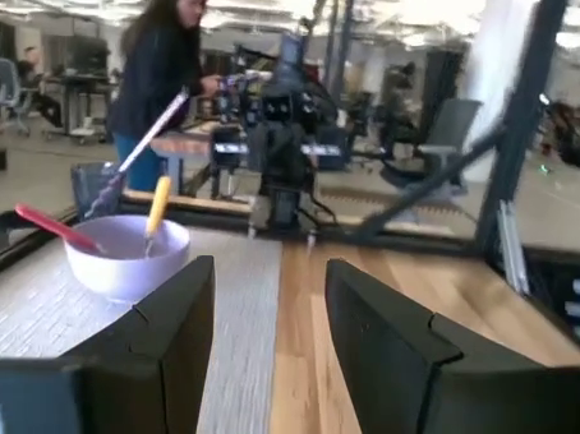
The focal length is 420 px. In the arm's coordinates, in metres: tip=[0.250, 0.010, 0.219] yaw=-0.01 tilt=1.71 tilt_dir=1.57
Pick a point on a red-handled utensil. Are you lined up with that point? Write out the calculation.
Red-handled utensil: at (51, 229)
Where the gripper would land, going straight down: below the picture
Offset right in the picture ≈ -0.218 m
Offset up in the picture ≈ 0.352 m
Picture right, in the arm's axes = (cos(yaw), sin(yaw)) = (cos(-0.01), sin(-0.01)) = (1.000, -0.010)
Picture up, in the arm's axes = (-sin(yaw), cos(yaw)) = (0.010, 1.000)
Move = offset right · picture right + offset up · picture up = -0.218 · (1.000, -0.010) + 0.352 · (0.010, 1.000) = (-0.214, 0.354) m
Goal = tip + move = (0.250, 0.010) + (-0.214, 0.354) = (0.036, 0.364) m
Distance to move = √((-0.214)² + 0.354²) = 0.414 m
Lined up (within 0.02 m)? 0.414 ≥ 0.02, so no
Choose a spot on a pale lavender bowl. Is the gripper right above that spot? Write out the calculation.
Pale lavender bowl: at (123, 275)
Where the gripper would land, going straight down: below the picture
Offset right in the picture ≈ -0.127 m
Offset up in the picture ≈ 0.327 m
Picture right, in the arm's axes = (cos(yaw), sin(yaw)) = (cos(-0.01), sin(-0.01)) = (1.000, -0.010)
Picture up, in the arm's axes = (-sin(yaw), cos(yaw)) = (0.010, 1.000)
Move = offset right · picture right + offset up · picture up = -0.127 · (1.000, -0.010) + 0.327 · (0.010, 1.000) = (-0.124, 0.328) m
Goal = tip + move = (0.250, 0.010) + (-0.124, 0.328) = (0.126, 0.338) m
Distance to move = √((-0.124)² + 0.328²) = 0.351 m
Lined up (within 0.02 m)? 0.351 ≥ 0.02, so no
